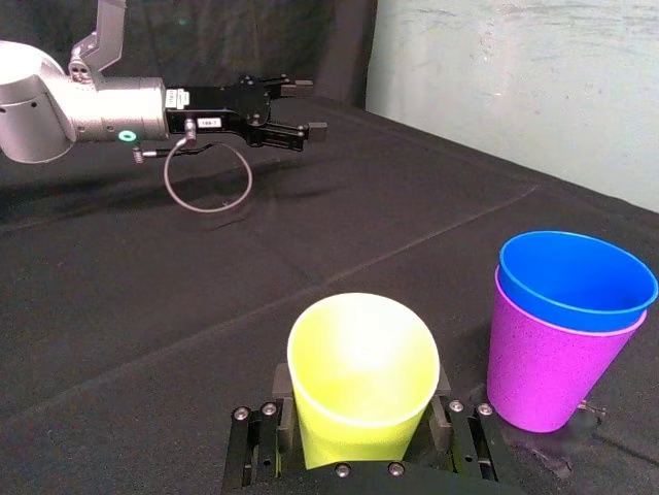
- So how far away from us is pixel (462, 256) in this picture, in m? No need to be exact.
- 0.36 m
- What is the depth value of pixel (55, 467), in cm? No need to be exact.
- 21 cm
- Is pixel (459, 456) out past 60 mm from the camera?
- Yes
